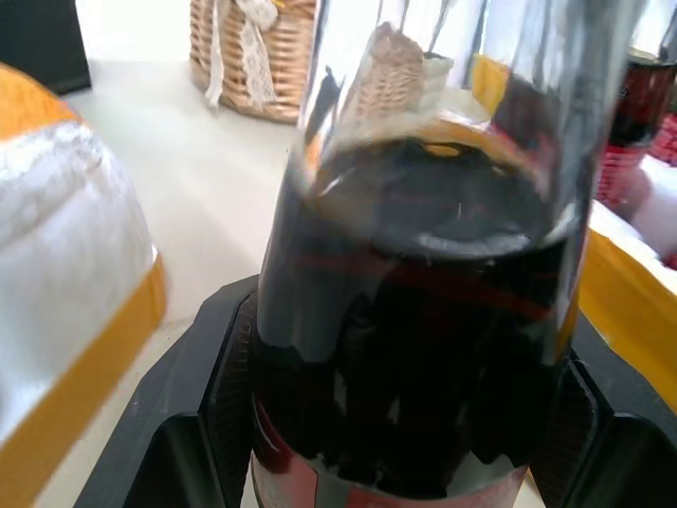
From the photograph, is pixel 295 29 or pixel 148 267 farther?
pixel 295 29

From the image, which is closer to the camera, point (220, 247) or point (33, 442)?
point (33, 442)

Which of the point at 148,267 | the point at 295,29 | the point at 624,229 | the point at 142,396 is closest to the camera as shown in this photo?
the point at 142,396

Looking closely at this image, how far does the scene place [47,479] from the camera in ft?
0.47

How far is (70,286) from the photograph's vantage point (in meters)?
0.13

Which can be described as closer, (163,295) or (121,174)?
(121,174)

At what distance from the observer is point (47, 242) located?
0.389ft

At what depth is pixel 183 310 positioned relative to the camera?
20.7 centimetres

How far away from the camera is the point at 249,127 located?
366 mm

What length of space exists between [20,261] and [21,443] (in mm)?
59

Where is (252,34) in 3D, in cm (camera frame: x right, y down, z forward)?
(-6.8, -17.8, 33.1)

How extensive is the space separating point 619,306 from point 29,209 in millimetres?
164

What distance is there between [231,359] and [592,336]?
60 mm

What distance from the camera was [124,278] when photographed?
0.16m

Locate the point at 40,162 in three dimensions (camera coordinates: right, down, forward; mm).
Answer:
(-85, -27, 118)

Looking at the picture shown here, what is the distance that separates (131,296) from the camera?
0.548ft

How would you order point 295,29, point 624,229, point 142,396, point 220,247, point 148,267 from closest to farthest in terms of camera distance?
1. point 142,396
2. point 624,229
3. point 148,267
4. point 220,247
5. point 295,29

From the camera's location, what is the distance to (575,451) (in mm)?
62

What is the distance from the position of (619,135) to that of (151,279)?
19.2cm

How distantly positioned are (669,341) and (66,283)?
17.2 centimetres

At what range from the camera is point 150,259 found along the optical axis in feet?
0.58

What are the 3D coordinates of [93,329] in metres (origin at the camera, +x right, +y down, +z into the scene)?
(-0.087, 0.026, 0.148)
